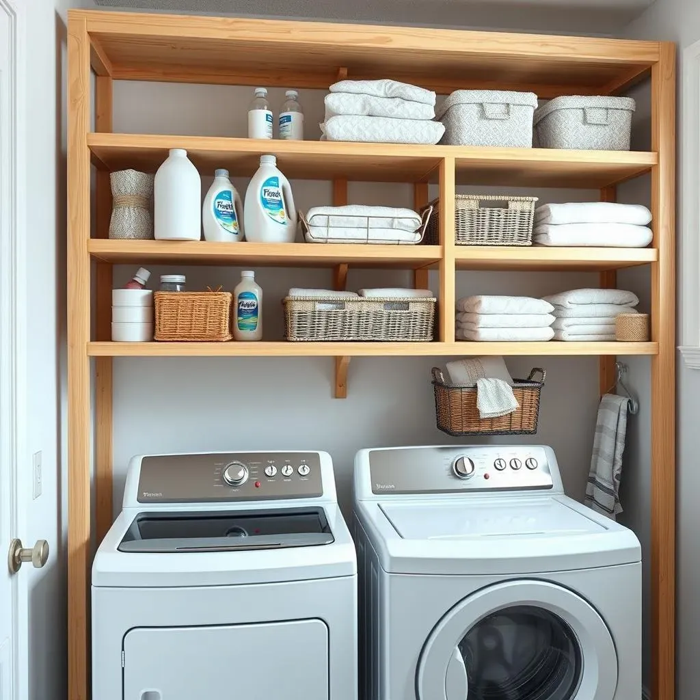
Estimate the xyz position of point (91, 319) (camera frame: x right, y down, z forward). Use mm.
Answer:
(-842, -99, 2215)

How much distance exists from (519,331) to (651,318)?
17.9 inches

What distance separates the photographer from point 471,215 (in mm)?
2064

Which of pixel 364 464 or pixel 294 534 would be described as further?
pixel 364 464

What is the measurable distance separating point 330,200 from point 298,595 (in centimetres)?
133

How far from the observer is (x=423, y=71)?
2.26 metres

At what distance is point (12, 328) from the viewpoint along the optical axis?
1459mm

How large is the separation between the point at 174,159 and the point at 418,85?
94 centimetres

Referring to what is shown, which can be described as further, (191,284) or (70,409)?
(191,284)

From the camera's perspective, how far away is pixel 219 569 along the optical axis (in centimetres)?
166

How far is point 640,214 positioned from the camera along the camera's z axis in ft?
6.95

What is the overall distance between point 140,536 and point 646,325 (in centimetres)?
166

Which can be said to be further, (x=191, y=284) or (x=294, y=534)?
(x=191, y=284)

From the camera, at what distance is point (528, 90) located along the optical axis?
244 centimetres

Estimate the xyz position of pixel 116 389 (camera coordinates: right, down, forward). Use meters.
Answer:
(-0.80, 0.13, 2.34)

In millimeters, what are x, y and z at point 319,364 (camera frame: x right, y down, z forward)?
(-108, 52, 2422)

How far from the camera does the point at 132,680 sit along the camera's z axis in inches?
63.9

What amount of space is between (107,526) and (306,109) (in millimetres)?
1587

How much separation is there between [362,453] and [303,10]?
1.51 meters

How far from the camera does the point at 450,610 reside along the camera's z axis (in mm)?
1728

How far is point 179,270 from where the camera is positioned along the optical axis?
2.33 m
